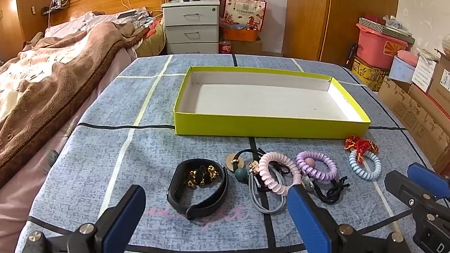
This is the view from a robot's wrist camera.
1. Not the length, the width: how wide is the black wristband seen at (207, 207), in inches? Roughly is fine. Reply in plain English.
The black wristband seen at (207, 207) has a width of 2 in.
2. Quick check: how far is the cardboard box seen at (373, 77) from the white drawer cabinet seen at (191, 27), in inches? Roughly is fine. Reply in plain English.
The distance separating the cardboard box seen at (373, 77) and the white drawer cabinet seen at (191, 27) is roughly 47 in.
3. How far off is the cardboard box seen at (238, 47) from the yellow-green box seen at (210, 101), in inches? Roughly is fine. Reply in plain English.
In the real scene, the yellow-green box seen at (210, 101) and the cardboard box seen at (238, 47) are separated by 57 in, point to point.
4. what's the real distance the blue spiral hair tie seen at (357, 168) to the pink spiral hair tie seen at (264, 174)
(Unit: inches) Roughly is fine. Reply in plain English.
In the real scene, the blue spiral hair tie seen at (357, 168) and the pink spiral hair tie seen at (264, 174) are separated by 5 in, point to point.
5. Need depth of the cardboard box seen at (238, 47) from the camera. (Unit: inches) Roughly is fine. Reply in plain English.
The cardboard box seen at (238, 47) is at a depth of 62 in.
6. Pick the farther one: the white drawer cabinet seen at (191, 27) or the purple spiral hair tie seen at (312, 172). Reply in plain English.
Of the white drawer cabinet seen at (191, 27) and the purple spiral hair tie seen at (312, 172), the one sitting further away is the white drawer cabinet.
